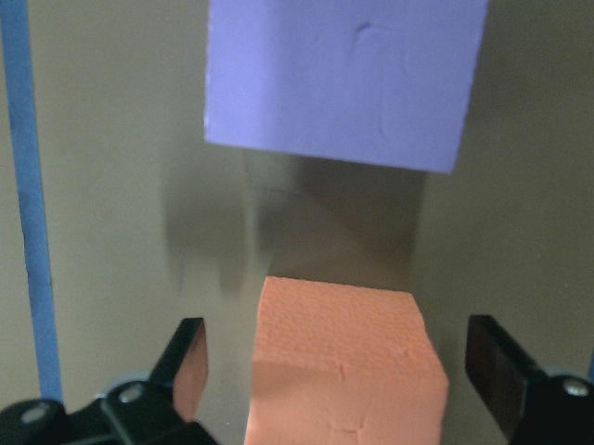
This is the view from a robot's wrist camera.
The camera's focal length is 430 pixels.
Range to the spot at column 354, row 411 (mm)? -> 125 mm.
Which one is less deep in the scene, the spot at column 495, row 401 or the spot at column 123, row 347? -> I'd say the spot at column 495, row 401.
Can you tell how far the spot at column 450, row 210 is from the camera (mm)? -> I'd estimate 169 mm.
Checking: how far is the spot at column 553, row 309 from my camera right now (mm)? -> 179 mm from the camera.
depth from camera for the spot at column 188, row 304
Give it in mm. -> Roughly 182 mm.
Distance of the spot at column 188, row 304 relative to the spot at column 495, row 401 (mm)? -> 119 mm
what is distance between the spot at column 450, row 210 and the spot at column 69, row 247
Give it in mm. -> I'd say 153 mm.
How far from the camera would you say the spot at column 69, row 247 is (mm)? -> 176 mm or so.
